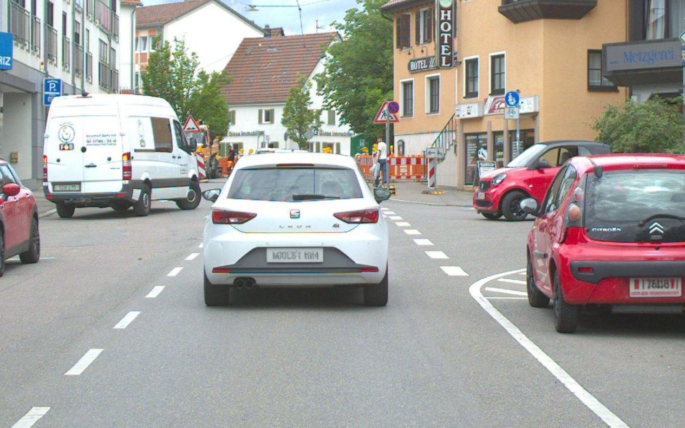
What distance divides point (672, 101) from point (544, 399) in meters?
36.6

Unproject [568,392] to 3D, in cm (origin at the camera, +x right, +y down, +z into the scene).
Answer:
(143, 112, 1176)

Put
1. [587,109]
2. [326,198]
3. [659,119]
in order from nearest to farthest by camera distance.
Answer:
[326,198] → [659,119] → [587,109]

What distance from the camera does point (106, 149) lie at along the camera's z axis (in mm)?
38897

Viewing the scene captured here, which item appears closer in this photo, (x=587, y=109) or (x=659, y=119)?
(x=659, y=119)

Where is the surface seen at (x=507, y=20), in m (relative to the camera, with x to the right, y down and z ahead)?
(5.41, -6.30, 60.82)

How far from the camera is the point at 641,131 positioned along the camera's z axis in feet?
150

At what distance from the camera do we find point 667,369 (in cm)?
1323

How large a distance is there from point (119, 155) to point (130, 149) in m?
0.26

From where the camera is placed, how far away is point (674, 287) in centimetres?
1487

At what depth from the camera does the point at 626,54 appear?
50.9 metres

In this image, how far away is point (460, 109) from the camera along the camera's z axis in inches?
2839

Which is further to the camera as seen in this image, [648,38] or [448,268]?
[648,38]

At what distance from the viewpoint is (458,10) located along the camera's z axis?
206ft

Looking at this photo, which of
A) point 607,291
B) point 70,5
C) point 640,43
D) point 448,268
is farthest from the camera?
point 70,5

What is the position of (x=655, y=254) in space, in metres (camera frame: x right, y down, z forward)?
(2.51, 0.33, 14.94)

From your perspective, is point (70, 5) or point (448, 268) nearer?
point (448, 268)

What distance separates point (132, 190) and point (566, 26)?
22.4 meters

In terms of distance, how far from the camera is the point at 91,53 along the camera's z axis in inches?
3032

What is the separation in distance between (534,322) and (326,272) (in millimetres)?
1873

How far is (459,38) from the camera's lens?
62638mm

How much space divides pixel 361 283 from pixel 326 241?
0.51 m

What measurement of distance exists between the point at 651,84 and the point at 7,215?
31.6 m
